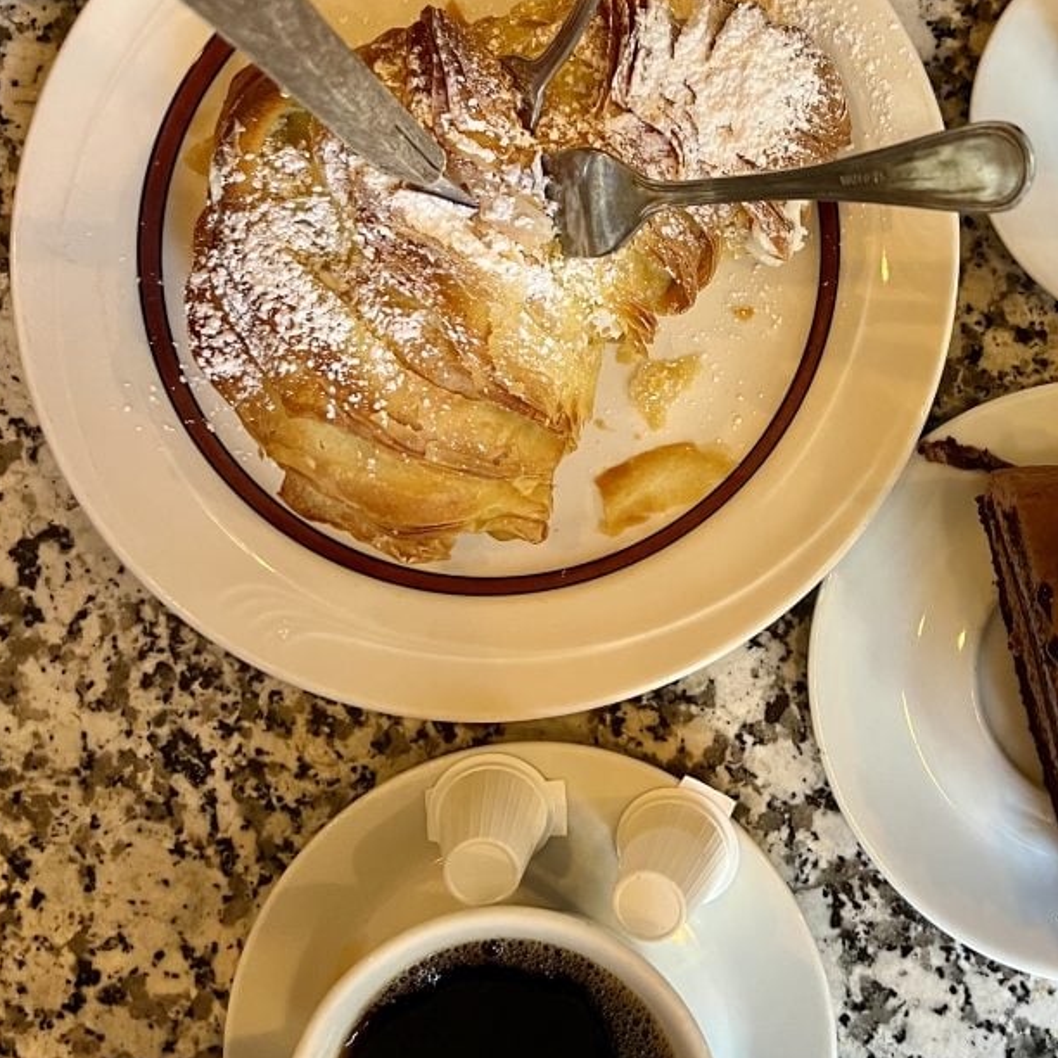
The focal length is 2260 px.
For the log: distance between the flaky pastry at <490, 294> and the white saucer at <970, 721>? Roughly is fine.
Approximately 182 mm
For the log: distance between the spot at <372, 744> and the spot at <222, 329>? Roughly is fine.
Approximately 134 mm
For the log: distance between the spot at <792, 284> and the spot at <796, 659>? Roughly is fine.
Approximately 106 mm
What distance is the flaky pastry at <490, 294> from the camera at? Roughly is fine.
Approximately 580 mm
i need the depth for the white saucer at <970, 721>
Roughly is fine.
Approximately 628 mm
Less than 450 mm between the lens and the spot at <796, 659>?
No
